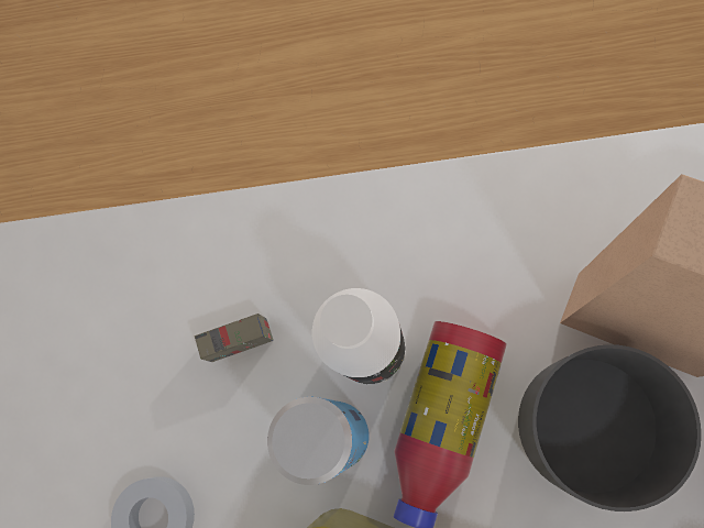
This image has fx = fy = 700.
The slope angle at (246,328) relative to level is 0°.
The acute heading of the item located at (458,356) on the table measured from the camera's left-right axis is 72°.
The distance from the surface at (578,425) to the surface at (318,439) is 22 centimeters.
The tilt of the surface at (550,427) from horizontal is 0°.
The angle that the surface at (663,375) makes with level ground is 89°.
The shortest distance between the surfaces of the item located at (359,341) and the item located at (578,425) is 10 centimeters.
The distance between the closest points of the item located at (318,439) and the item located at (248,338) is 7 centimeters.
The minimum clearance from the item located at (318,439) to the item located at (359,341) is 2 centimeters.
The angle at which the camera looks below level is 76°.
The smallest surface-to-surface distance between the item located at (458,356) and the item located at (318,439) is 2 centimeters.
